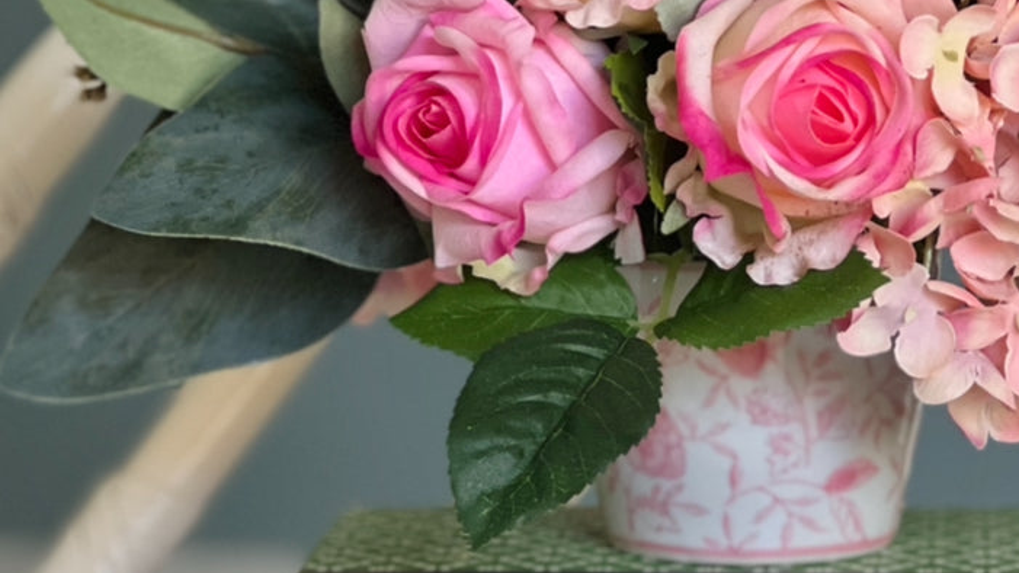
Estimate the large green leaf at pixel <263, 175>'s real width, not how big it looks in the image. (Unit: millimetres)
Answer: Measured across, the large green leaf at pixel <263, 175> comes to 42 millimetres.
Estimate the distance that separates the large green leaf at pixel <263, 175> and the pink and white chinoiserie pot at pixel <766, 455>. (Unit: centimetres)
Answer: Measured in 3D, the distance from the large green leaf at pixel <263, 175> to the pink and white chinoiserie pot at pixel <766, 455> is 13.3 centimetres.
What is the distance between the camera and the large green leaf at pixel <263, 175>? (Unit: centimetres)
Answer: The large green leaf at pixel <263, 175> appears at a camera distance of 68.9 centimetres.
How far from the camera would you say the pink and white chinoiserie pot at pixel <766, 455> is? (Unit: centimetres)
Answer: The pink and white chinoiserie pot at pixel <766, 455> appears at a camera distance of 70.7 centimetres.
